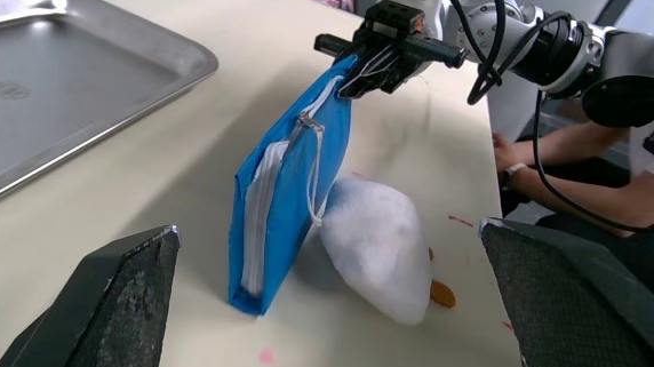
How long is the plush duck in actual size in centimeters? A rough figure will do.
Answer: 9
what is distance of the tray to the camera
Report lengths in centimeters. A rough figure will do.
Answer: 33
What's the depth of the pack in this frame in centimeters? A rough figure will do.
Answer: 21
